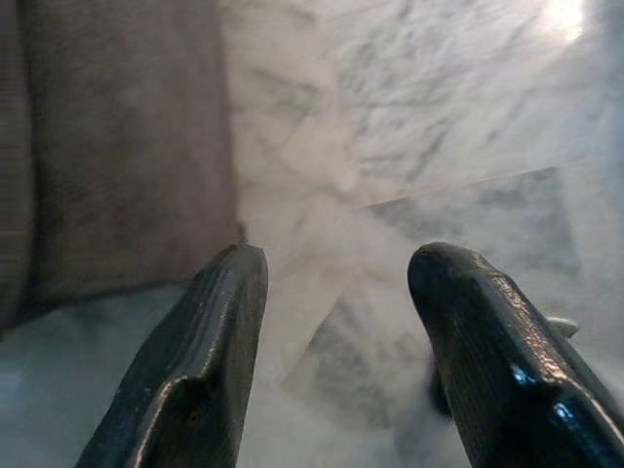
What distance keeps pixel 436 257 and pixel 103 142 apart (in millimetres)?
224

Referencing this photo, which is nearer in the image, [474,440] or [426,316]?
[474,440]

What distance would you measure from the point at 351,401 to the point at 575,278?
1.297 feet

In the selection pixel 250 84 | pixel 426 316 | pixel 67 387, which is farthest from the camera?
pixel 67 387

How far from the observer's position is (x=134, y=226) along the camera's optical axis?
0.850 ft

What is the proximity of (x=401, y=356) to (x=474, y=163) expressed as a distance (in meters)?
0.327

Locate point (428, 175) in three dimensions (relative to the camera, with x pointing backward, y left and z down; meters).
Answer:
(-0.633, -0.179, -0.093)

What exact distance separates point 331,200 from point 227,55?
357mm

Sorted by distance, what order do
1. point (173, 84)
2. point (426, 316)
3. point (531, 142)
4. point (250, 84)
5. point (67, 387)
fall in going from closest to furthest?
point (426, 316) < point (173, 84) < point (531, 142) < point (250, 84) < point (67, 387)

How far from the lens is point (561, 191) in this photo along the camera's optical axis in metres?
0.597

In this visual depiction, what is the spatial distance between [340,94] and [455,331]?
646 millimetres

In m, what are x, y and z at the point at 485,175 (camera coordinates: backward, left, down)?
(-0.618, -0.263, -0.092)

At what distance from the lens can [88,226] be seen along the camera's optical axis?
226 mm

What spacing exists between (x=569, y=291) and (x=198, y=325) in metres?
0.667

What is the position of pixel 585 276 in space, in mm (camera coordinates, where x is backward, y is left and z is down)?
(-589, -402, 63)

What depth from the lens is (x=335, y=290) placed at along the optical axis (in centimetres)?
65.8

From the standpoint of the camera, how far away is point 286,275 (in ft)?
2.214

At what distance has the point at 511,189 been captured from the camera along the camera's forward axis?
61.0 cm

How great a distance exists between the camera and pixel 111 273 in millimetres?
239

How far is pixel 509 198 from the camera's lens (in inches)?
24.02

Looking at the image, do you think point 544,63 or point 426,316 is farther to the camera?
point 544,63

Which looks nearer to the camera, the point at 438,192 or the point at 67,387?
the point at 438,192

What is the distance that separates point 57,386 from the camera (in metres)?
0.855
